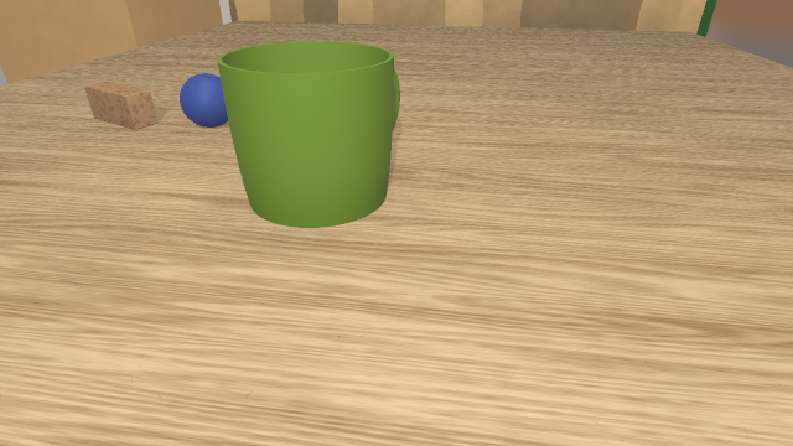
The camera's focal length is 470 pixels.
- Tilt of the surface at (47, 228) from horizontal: 0°
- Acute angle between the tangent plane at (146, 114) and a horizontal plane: 90°
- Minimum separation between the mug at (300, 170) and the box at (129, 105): 6.3 inches
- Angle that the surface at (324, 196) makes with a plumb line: 5°
